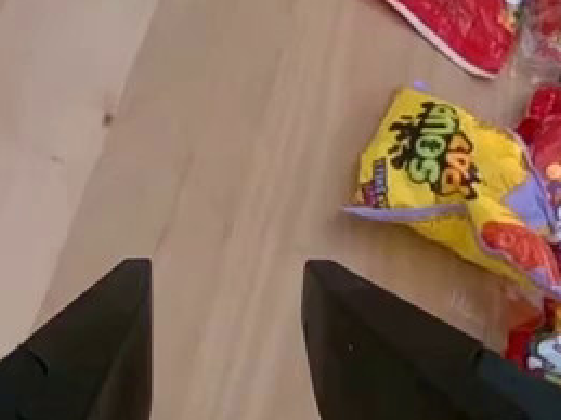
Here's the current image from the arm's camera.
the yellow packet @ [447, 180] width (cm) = 4.2
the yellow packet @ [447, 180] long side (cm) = 6.1
